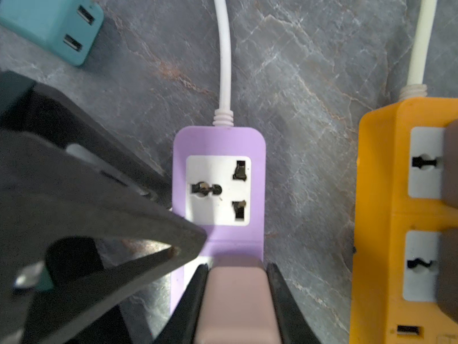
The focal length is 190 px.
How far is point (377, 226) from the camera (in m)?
0.109
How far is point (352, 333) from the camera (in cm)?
12.7
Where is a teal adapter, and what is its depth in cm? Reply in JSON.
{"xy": [61, 25], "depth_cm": 11.1}
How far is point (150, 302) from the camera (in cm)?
13.4
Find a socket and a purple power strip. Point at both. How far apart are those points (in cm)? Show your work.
Socket: at (427, 138), depth ≈ 9.8 cm
Purple power strip: at (236, 141), depth ≈ 10.2 cm
Difference across the image ≈ 9.7 cm
Depth difference = 10.2 − 9.8 = 0.4 cm
Total distance = √(difference across the image² + depth difference²) = √(9.7² + 0.4²) = 9.7 cm
